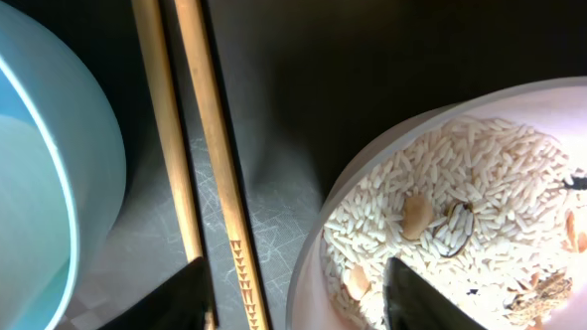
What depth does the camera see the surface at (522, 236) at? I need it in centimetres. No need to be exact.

About 11 centimetres.

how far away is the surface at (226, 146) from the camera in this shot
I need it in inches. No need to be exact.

About 5 inches.

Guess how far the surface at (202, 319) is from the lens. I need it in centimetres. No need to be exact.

About 10 centimetres.

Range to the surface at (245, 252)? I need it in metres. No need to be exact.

About 0.12 metres.

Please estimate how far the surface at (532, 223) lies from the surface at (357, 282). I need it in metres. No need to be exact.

About 0.06 metres.

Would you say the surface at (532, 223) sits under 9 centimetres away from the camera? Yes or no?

No.

